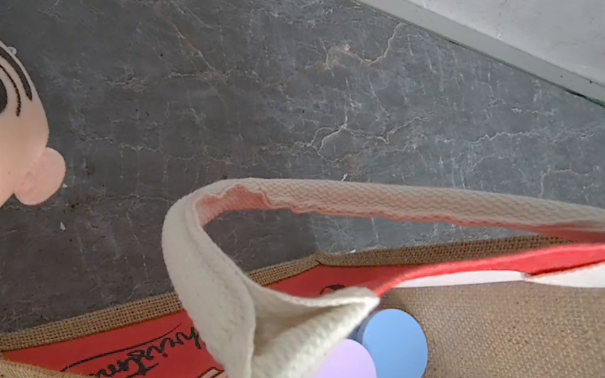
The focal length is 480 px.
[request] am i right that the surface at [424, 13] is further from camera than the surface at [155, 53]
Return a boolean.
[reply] true
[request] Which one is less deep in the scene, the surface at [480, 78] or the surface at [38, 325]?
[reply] surface at [38, 325]
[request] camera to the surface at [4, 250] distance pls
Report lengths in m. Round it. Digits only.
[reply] 0.25
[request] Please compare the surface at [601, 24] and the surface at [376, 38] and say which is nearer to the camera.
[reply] surface at [376, 38]
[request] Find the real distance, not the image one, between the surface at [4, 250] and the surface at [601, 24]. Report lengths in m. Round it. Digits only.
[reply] 0.61
